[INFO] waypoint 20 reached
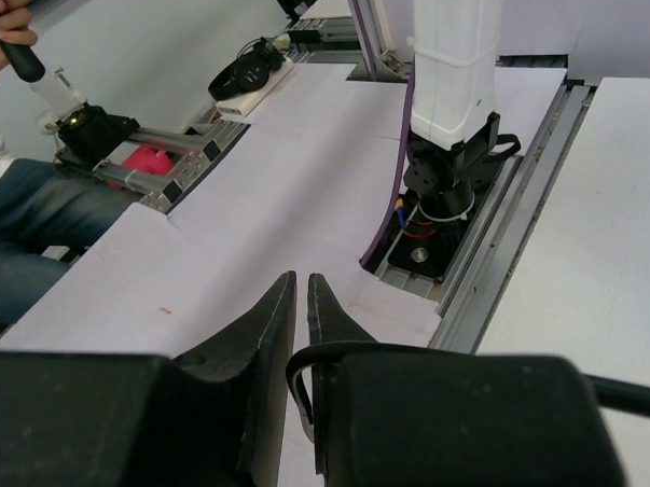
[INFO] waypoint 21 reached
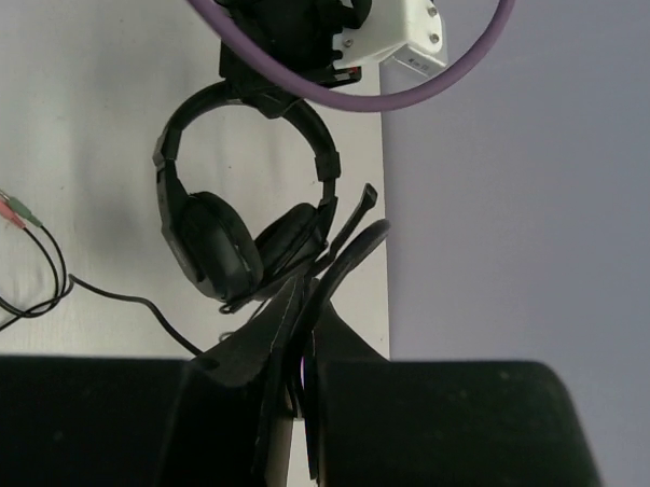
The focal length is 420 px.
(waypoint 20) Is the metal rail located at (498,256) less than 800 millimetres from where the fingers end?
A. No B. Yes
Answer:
B
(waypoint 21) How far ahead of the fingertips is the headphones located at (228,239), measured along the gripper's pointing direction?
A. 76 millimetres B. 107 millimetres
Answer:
B
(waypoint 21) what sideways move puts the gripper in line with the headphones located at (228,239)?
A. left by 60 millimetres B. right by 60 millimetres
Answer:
A
